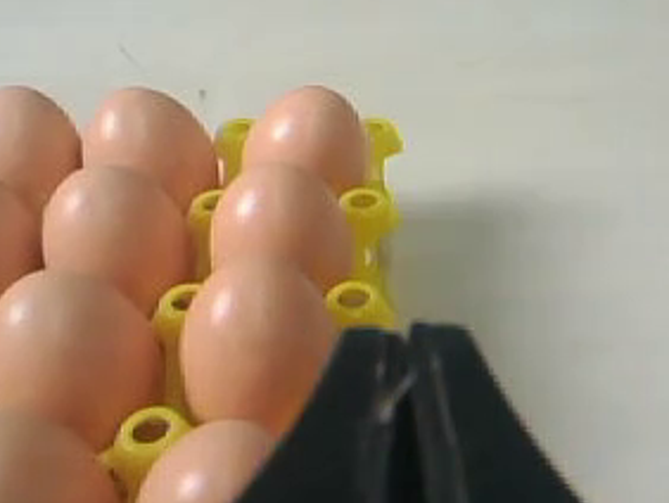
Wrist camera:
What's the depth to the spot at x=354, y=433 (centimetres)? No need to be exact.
Depth: 10 centimetres.
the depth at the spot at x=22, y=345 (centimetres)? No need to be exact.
Estimated at 30 centimetres.
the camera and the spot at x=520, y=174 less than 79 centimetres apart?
yes
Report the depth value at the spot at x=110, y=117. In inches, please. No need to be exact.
15 inches, roughly.
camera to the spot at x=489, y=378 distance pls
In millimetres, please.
106 millimetres or so.
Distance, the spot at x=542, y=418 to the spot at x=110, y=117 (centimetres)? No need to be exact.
About 17 centimetres apart.
